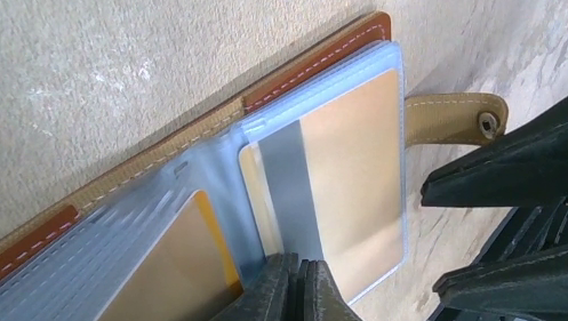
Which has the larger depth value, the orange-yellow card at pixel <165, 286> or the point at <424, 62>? point at <424, 62>
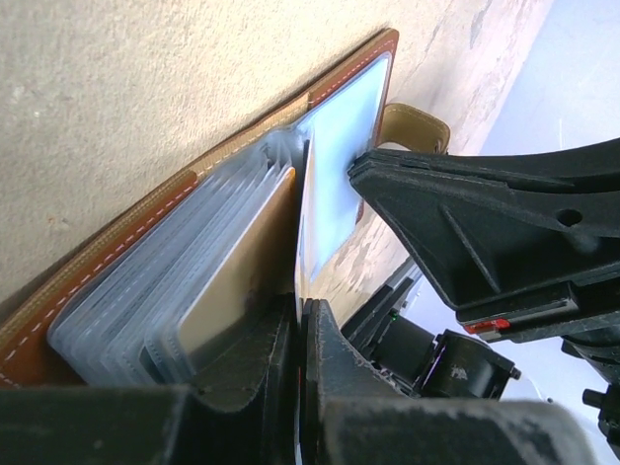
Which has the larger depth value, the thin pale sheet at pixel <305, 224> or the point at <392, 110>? point at <392, 110>
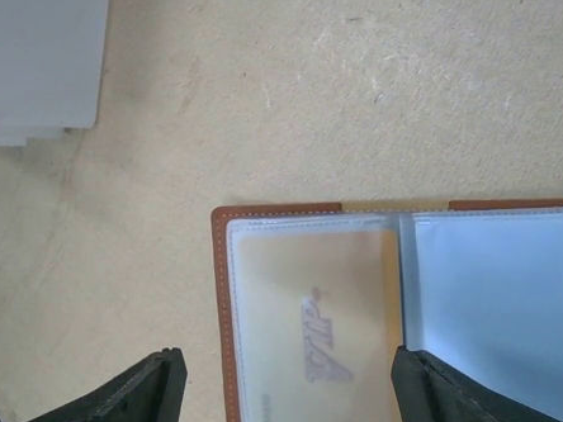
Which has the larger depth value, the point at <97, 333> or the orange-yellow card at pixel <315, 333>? point at <97, 333>
